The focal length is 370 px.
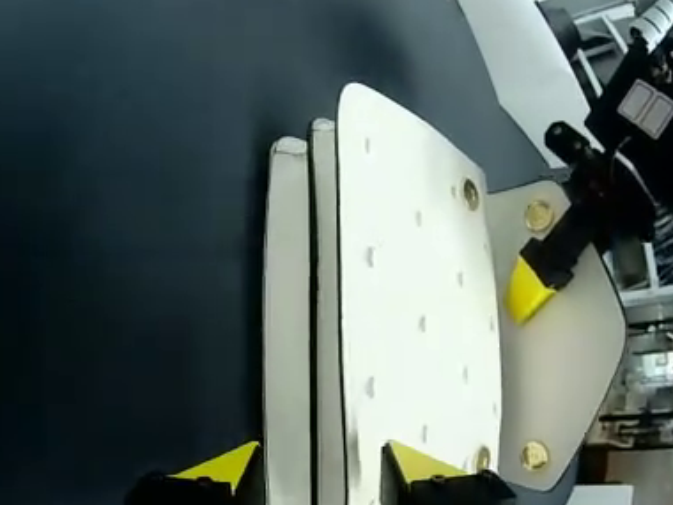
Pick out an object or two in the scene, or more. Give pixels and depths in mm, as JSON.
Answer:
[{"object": "bag", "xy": [390, 273], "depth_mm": 141}]

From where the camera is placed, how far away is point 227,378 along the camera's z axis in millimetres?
143

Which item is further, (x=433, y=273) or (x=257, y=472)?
(x=433, y=273)

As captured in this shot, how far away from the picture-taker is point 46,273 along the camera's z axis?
103 mm

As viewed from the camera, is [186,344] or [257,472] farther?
[186,344]

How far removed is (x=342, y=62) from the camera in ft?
0.83

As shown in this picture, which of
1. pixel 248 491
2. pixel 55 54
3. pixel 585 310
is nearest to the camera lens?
pixel 248 491

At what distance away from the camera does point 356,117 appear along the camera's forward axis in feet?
0.49

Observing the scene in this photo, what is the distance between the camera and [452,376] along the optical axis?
154 millimetres

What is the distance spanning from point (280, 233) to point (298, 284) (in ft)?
0.08

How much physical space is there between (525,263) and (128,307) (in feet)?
0.65

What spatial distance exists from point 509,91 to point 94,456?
0.67m

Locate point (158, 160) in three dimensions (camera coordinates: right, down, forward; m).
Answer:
(-0.074, -0.041, 0.144)

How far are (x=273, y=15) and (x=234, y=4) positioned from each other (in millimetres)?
31

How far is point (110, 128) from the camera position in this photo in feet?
0.43

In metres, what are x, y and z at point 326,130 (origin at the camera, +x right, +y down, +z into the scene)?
(-0.004, -0.055, 0.162)

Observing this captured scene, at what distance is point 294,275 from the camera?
0.15 metres

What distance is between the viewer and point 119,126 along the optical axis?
5.25 inches
